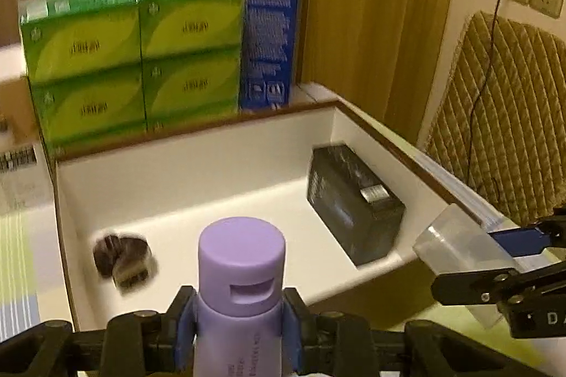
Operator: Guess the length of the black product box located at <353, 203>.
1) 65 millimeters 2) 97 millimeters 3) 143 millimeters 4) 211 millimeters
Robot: 3
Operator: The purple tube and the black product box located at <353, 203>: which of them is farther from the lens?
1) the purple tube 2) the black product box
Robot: 2
